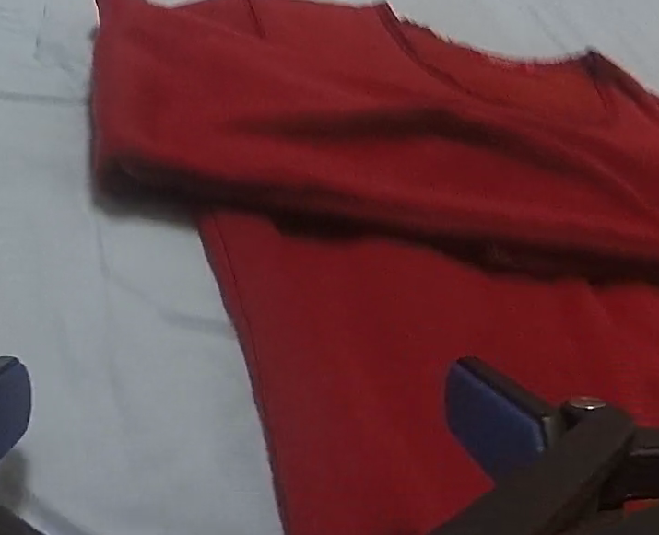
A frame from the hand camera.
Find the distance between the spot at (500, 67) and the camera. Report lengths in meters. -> 0.455 meters
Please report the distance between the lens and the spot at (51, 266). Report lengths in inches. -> 8.3 inches
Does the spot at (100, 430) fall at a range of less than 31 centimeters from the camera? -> Yes
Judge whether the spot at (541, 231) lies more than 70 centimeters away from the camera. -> No
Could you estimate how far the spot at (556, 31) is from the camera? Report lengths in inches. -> 22.8 inches
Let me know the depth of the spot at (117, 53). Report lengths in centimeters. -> 28.3 centimeters
